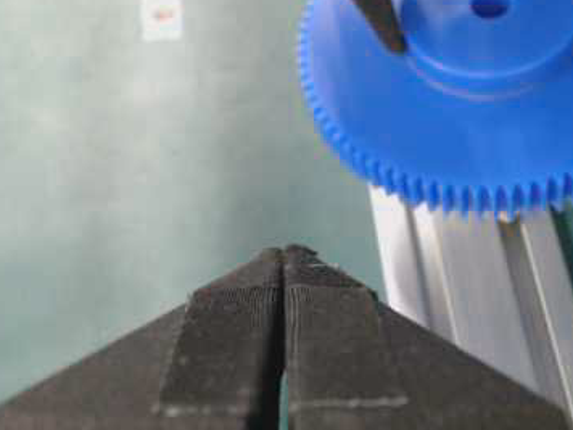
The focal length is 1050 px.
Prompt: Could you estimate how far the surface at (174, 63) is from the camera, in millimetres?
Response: Around 446 millimetres.

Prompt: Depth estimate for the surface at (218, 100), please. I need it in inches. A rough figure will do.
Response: Around 17 inches.

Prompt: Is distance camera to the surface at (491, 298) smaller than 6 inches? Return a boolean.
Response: False

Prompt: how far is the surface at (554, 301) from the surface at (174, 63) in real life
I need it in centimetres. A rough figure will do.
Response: ~20 centimetres

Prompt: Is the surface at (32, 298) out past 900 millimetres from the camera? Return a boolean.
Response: False

